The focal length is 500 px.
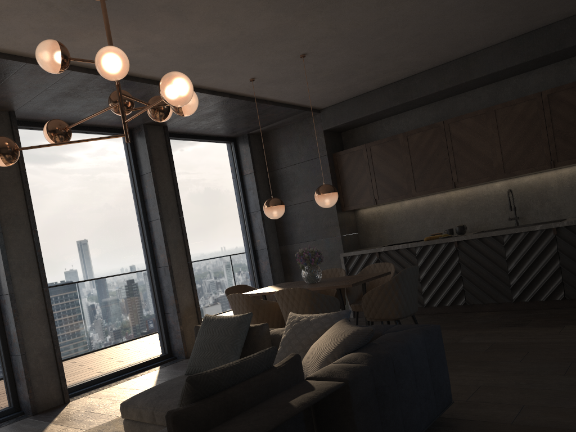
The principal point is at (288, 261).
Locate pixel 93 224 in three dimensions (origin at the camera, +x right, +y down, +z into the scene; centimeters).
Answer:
(-230, -44, 585)

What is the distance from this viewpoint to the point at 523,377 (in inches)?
140

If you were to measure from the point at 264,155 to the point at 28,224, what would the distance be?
12.9 ft

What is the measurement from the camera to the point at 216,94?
5.60 m

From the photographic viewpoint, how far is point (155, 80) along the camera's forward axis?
496 cm

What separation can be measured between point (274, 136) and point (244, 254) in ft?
6.23

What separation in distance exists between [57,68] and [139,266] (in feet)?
11.8

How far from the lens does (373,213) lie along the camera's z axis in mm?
7430

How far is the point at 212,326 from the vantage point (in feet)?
12.3

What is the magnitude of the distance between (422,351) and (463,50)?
4249mm

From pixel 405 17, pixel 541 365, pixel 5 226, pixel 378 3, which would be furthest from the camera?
pixel 5 226

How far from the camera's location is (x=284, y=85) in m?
5.83

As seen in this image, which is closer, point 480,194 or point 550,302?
point 550,302

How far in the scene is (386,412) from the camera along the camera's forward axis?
8.03ft

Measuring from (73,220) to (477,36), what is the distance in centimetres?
488

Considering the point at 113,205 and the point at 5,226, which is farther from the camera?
the point at 113,205

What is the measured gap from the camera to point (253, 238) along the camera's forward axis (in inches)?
310

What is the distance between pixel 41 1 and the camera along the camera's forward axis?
10.6 ft

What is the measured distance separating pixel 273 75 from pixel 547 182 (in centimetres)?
348

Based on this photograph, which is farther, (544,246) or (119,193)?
(119,193)

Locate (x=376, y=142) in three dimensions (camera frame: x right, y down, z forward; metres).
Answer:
(1.22, -1.65, 6.87)

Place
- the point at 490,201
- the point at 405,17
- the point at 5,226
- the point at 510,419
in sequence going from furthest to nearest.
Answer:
the point at 490,201 > the point at 5,226 > the point at 405,17 > the point at 510,419

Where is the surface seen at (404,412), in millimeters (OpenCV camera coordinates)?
(611, 791, 2600)
